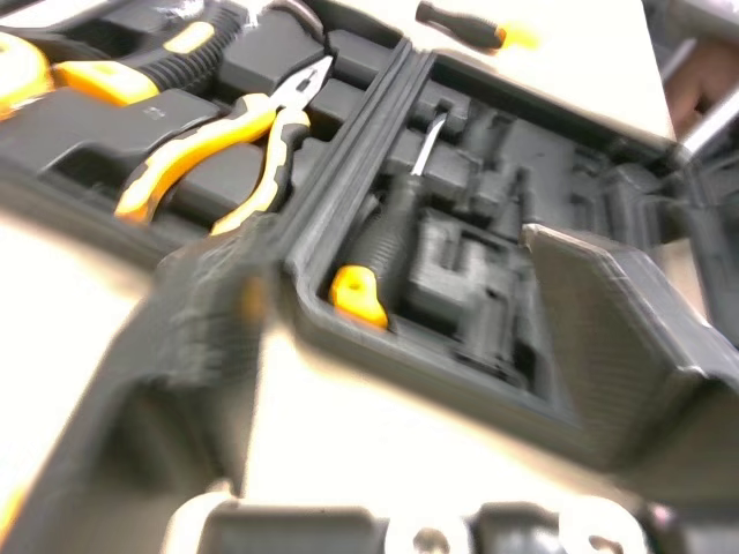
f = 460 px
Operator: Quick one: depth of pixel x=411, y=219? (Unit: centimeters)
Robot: I'd say 20.6cm.
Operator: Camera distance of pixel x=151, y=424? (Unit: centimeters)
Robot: Roughly 6.2cm from the viewpoint.
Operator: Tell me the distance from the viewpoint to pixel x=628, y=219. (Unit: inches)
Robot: Approximately 9.7in.
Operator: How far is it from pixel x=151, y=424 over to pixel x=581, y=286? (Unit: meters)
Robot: They're about 0.068m apart.
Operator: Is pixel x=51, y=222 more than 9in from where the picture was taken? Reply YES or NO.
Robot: NO
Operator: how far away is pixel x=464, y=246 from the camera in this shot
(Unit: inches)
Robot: Estimated at 8.3in.
